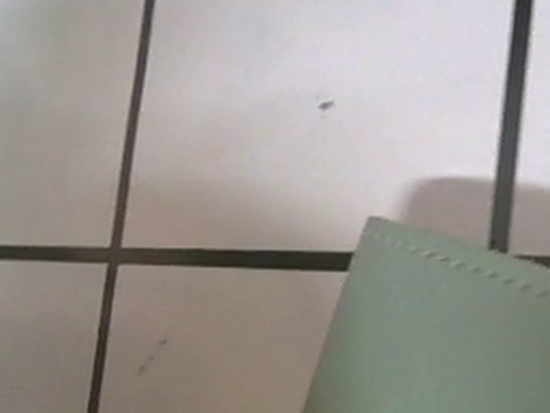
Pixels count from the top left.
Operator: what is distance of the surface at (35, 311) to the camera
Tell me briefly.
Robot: Close to 22.3 cm.
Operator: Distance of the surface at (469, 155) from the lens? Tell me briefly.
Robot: Looks like 15.1 cm.
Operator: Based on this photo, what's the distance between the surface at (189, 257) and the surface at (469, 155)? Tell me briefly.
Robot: Roughly 7.0 cm.
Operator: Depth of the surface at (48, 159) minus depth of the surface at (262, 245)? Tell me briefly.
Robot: Estimated 5.5 cm.
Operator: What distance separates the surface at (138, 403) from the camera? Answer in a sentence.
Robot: It's 19.2 cm away.
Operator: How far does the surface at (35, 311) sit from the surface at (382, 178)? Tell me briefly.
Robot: Straight line: 10.6 cm.
